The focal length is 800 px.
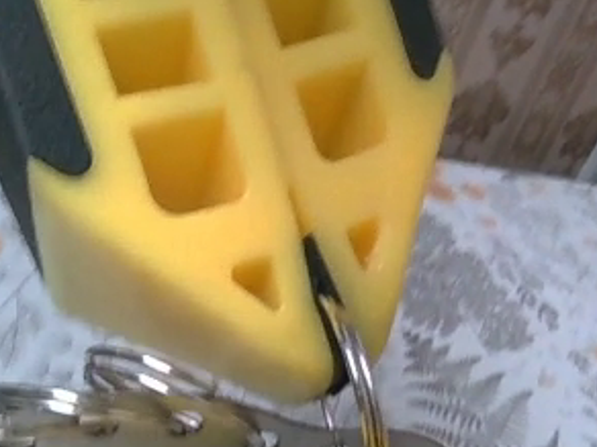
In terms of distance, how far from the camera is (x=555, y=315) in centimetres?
57.0

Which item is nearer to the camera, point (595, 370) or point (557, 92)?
point (595, 370)

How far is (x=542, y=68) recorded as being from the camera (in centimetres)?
77.7

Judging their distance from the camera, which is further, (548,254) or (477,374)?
(548,254)

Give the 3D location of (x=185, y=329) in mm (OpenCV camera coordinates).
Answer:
(-13, 12, 90)

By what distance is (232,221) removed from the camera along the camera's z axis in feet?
0.278

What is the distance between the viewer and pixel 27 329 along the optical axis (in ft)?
1.359

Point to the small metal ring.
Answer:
(358, 396)

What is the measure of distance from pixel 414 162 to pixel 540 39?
71.8 cm

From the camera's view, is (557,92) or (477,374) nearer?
(477,374)

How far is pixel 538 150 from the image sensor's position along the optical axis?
840mm

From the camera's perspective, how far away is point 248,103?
0.087m

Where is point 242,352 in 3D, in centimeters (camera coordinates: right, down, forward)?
(-0.6, 1.4, 8.9)

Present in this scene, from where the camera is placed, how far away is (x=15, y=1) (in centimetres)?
8.0

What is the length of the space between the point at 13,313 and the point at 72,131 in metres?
0.367

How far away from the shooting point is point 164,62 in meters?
0.089

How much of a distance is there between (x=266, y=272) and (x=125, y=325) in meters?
0.022

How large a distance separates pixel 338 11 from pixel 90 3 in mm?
29
